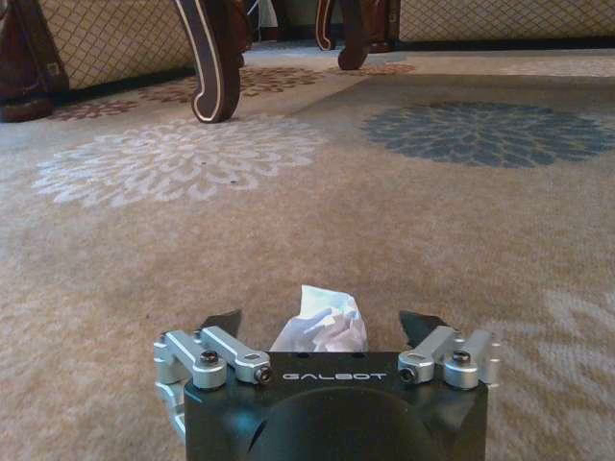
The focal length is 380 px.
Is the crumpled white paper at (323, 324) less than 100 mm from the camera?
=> Nope
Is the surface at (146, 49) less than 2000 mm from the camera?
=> Yep
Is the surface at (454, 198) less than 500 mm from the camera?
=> Yep
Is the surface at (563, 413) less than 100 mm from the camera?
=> Nope
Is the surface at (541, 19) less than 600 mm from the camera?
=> Nope
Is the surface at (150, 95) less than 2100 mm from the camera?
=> Yep
